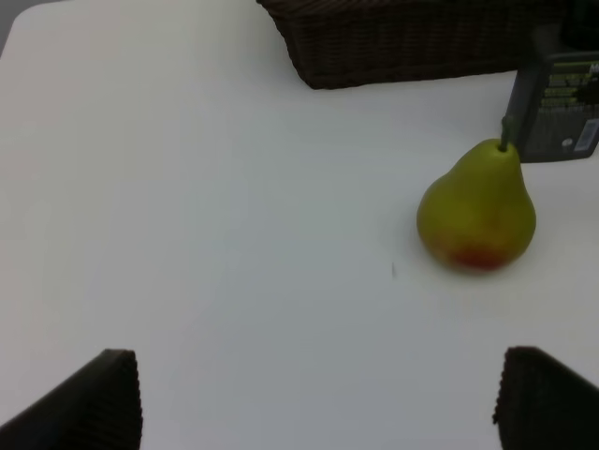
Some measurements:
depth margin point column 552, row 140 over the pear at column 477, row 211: 7.5cm
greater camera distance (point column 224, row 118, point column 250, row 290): Point column 224, row 118
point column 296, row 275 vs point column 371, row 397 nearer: Point column 371, row 397
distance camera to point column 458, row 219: 33.5cm
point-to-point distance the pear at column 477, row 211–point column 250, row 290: 14.7cm
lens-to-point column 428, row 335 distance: 34.3cm
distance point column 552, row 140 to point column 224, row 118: 24.9cm
